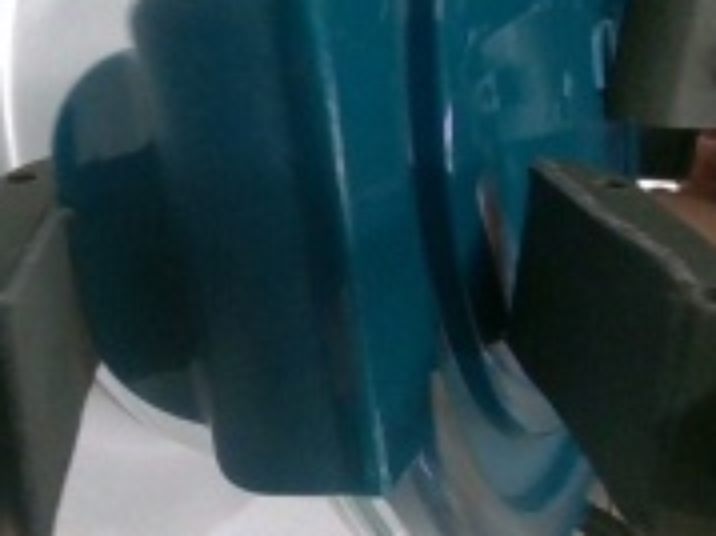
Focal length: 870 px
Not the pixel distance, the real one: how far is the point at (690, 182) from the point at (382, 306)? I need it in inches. 7.7 in
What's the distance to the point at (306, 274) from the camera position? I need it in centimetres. 9.2 cm
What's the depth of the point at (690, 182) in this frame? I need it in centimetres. 26.3 cm
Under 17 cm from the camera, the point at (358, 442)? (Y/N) Y
